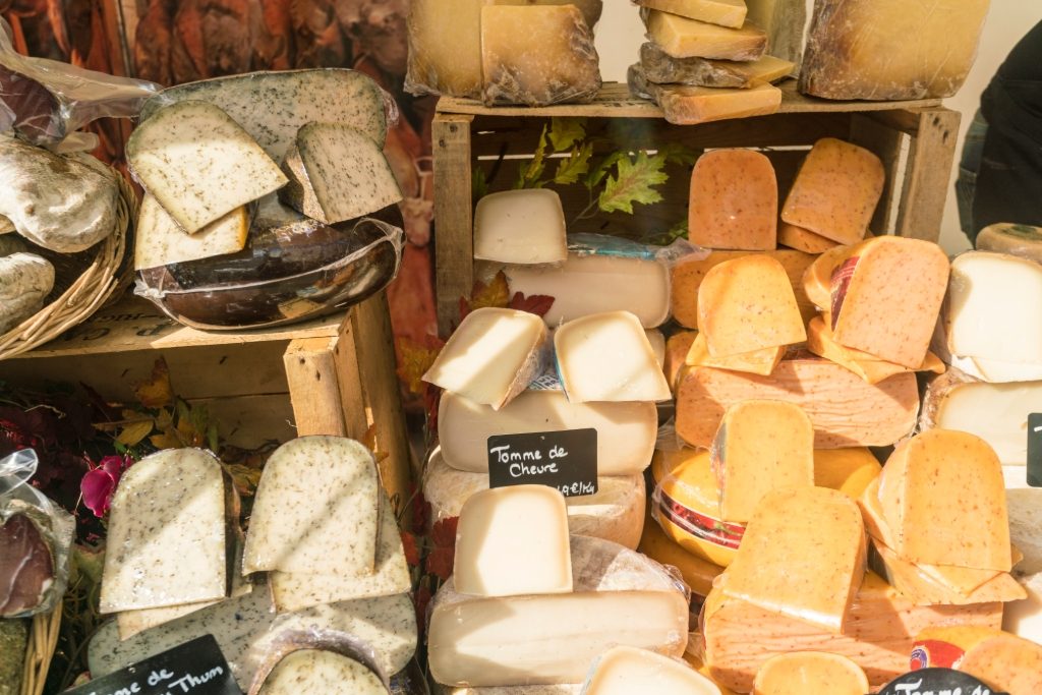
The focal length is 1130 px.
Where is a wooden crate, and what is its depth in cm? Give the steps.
Location: (645, 126)
Edges: (437, 180), (953, 142)
Size in the image = √((953 - 437)² + (180 - 142)²) = 517 px
Physical size ≈ 55.6 cm
Distance = focal length × physical size / size in the image = 1130 × 55.6 / 517 = 121.5 cm
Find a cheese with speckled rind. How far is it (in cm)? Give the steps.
Location: (167, 532)
Edges: (143, 607), (191, 449)
Size in the image = √((191 - 143)² + (607 - 449)²) = 165 px
Physical size ≈ 13.0 cm
Distance = focal length × physical size / size in the image = 1130 × 13.0 / 165 = 89.0 cm
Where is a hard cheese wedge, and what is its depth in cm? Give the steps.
Location: (559, 623)
Edges: (429, 654), (682, 592)
Size in the image = √((682 - 429)² + (654 - 592)²) = 260 px
Physical size ≈ 22.0 cm
Distance = focal length × physical size / size in the image = 1130 × 22.0 / 260 = 95.6 cm
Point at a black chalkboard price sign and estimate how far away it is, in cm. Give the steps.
Location: (545, 461)
Edges: (488, 459), (596, 462)
Size in the image = √((596 - 488)² + (462 - 459)²) = 108 px
Physical size ≈ 10.0 cm
Distance = focal length × physical size / size in the image = 1130 × 10.0 / 108 = 104.6 cm
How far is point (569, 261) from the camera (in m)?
1.185
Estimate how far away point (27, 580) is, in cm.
86.0
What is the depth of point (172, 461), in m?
0.921
